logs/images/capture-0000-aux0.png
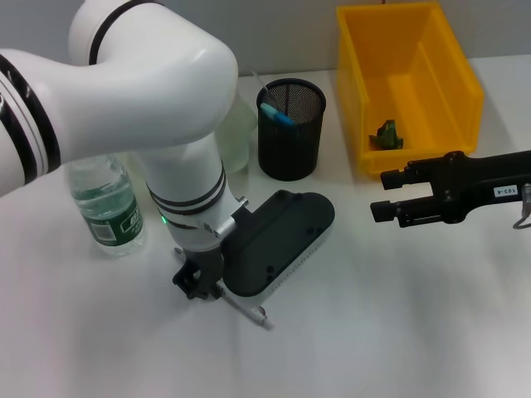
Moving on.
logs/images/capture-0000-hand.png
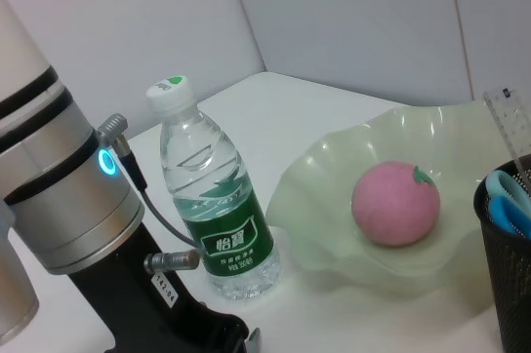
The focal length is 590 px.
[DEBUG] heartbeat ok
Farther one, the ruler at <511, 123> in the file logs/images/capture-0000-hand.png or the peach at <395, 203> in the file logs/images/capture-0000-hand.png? the peach
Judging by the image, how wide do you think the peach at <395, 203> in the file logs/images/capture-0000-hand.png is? 63 millimetres
